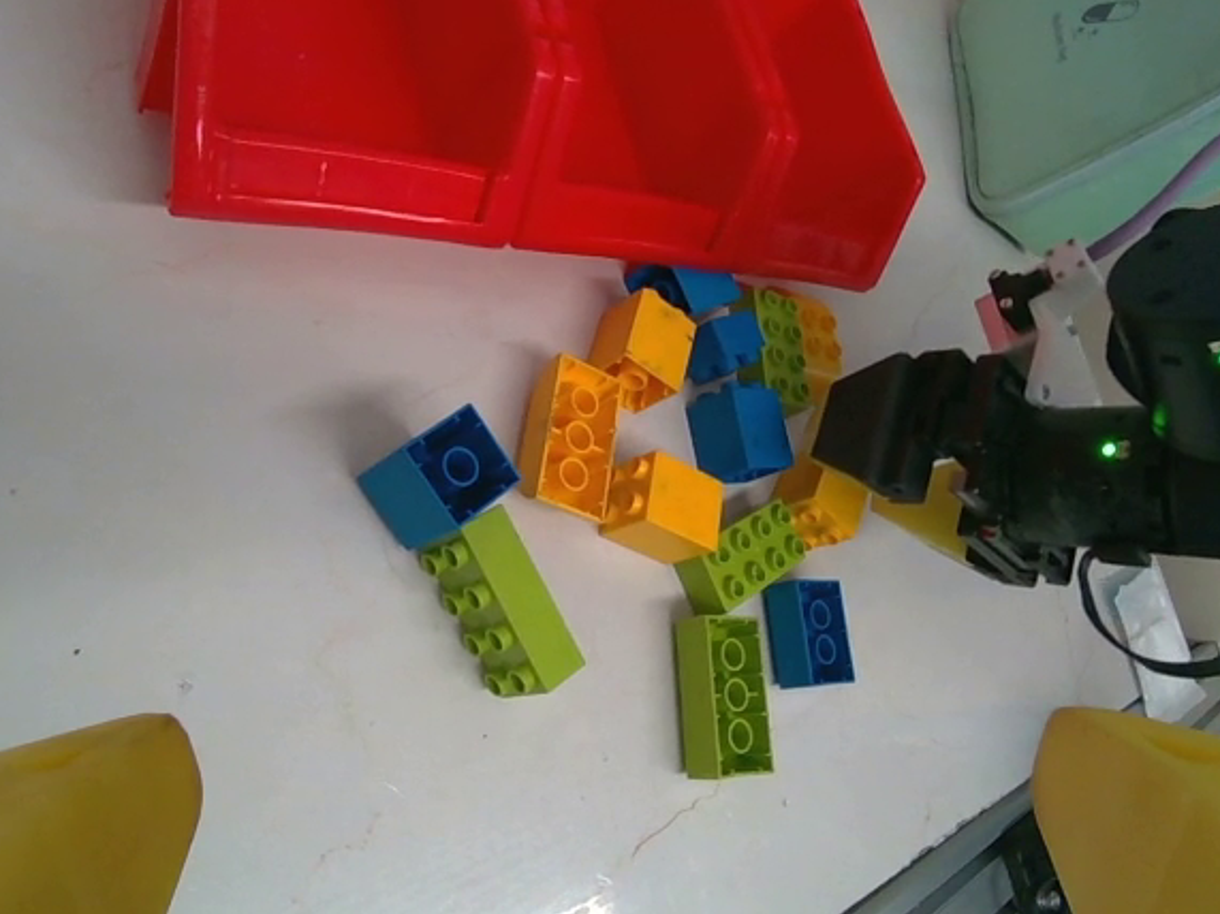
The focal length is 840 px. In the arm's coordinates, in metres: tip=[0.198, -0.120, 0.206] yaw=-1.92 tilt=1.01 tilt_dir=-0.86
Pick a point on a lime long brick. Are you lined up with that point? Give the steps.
Lime long brick: at (515, 631)
Where the gripper would land if it went straight down: (201, 773)
Gap right in the picture: about 0.084 m
Gap up in the picture: about 0.044 m
Picture right, in the arm's axes = (cos(yaw), sin(yaw)) = (cos(-1.92), sin(-1.92)) = (-0.342, -0.940)
Picture up, in the arm's axes = (-sin(yaw), cos(yaw)) = (0.940, -0.342)
Move = gap right * picture right + gap up * picture up = 0.084 * (-0.342, -0.940) + 0.044 * (0.940, -0.342) = (0.013, -0.094) m
New position = tip + move = (0.198, -0.120) + (0.013, -0.094) = (0.211, -0.214) m
Distance to move = sqrt(0.013^2 + (-0.094)^2) = 0.095 m
Lined up (within 0.02 m)? 0.095 >= 0.02, so no
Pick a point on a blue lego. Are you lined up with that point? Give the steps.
Blue lego: at (454, 470)
Where the gripper would land if it went straight down: (201, 773)
Gap right in the picture: about 0.057 m
Gap up in the picture: about 0.094 m
Picture right, in the arm's axes = (cos(yaw), sin(yaw)) = (cos(-1.92), sin(-1.92)) = (-0.342, -0.940)
Picture up, in the arm's axes = (-sin(yaw), cos(yaw)) = (0.940, -0.342)
Move = gap right * picture right + gap up * picture up = 0.057 * (-0.342, -0.940) + 0.094 * (0.940, -0.342) = (0.069, -0.086) m
New position = tip + move = (0.198, -0.120) + (0.069, -0.086) = (0.267, -0.206) m
Distance to move = sqrt(0.069^2 + (-0.086)^2) = 0.110 m
Lined up (within 0.02 m)? 0.110 >= 0.02, so no
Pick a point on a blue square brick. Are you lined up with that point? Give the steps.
Blue square brick: at (738, 428)
Where the gripper would land if it went straight down: (201, 773)
Gap right in the picture: about 0.194 m
Gap up in the picture: about 0.143 m
Picture right, in the arm's axes = (cos(yaw), sin(yaw)) = (cos(-1.92), sin(-1.92)) = (-0.342, -0.940)
Picture up, in the arm's axes = (-sin(yaw), cos(yaw)) = (0.940, -0.342)
Move = gap right * picture right + gap up * picture up = 0.194 * (-0.342, -0.940) + 0.143 * (0.940, -0.342) = (0.068, -0.231) m
New position = tip + move = (0.198, -0.120) + (0.068, -0.231) = (0.266, -0.351) m
Distance to move = sqrt(0.068^2 + (-0.231)^2) = 0.241 m
Lined up (within 0.02 m)? 0.241 >= 0.02, so no
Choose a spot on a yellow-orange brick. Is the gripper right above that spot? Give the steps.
Yellow-orange brick: at (663, 502)
Where the gripper would land if it went straight down: (201, 773)
Gap right in the picture: about 0.149 m
Gap up in the picture: about 0.100 m
Picture right, in the arm's axes = (cos(yaw), sin(yaw)) = (cos(-1.92), sin(-1.92)) = (-0.342, -0.940)
Picture up, in the arm's axes = (-sin(yaw), cos(yaw)) = (0.940, -0.342)
Move = gap right * picture right + gap up * picture up = 0.149 * (-0.342, -0.940) + 0.100 * (0.940, -0.342) = (0.043, -0.174) m
New position = tip + move = (0.198, -0.120) + (0.043, -0.174) = (0.241, -0.294) m
Distance to move = sqrt(0.043^2 + (-0.174)^2) = 0.179 m
Lined up (within 0.02 m)? 0.179 >= 0.02, so no
